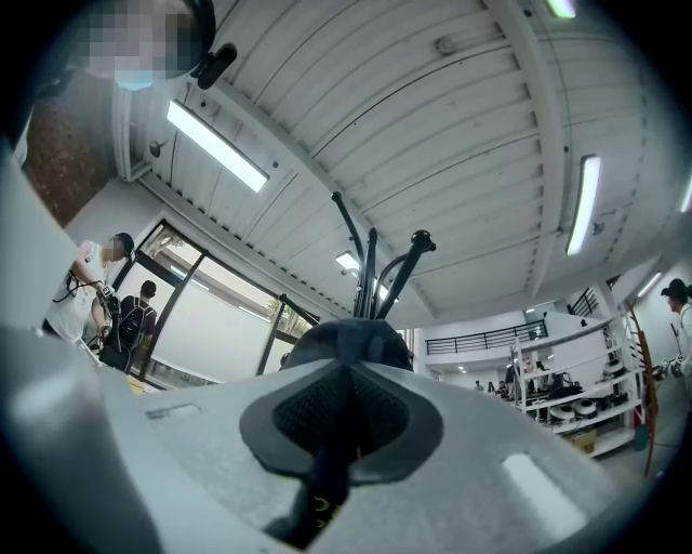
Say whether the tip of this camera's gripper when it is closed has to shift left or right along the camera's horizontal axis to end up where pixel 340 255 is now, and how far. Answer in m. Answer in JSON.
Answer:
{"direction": "left", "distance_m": 0.094}

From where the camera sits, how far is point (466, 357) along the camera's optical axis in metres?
4.92

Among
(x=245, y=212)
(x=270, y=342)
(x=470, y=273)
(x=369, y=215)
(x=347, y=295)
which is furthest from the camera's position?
(x=347, y=295)

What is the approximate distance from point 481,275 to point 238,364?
4045 mm

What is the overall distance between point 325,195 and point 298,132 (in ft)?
1.94

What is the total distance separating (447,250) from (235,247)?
301.7 centimetres

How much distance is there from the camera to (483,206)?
1251 mm

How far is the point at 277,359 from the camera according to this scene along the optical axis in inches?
105.52

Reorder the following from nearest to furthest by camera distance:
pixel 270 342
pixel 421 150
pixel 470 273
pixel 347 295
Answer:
pixel 421 150, pixel 470 273, pixel 270 342, pixel 347 295

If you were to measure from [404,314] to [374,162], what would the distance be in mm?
2840

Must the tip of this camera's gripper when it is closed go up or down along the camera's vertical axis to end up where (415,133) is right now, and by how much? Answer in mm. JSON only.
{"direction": "up", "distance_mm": 1152}

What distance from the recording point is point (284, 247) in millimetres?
2297

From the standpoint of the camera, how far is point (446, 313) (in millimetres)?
2974

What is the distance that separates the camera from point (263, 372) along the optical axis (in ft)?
7.88

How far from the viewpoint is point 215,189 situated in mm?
1550

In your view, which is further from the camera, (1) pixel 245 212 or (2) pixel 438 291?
(2) pixel 438 291

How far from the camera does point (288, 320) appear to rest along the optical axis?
307.4cm

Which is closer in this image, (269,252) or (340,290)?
(269,252)

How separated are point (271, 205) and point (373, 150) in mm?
1253

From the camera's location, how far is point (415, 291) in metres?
2.39

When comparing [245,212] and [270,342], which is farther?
[270,342]

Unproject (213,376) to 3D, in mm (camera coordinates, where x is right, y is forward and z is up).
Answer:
(-2094, 1864, -1481)

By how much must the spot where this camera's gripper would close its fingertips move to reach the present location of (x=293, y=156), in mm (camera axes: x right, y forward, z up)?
(-431, 957, 1020)

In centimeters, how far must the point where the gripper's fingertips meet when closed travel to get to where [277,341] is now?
317.4

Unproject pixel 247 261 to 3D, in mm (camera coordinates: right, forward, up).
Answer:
(-1666, 2395, 302)

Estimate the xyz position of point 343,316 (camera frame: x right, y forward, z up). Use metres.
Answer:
(-0.145, 3.732, -0.852)

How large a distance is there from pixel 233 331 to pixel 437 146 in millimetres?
3470
